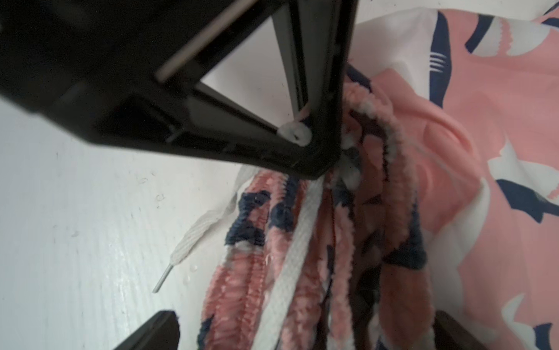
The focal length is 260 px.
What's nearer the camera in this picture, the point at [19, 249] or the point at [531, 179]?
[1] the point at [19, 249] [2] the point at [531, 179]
[1]
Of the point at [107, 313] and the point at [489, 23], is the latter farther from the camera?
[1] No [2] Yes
[2]
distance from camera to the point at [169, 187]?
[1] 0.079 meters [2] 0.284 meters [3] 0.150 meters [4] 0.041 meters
[3]
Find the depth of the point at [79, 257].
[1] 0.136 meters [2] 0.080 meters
[1]
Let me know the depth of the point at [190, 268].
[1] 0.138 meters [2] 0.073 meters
[1]
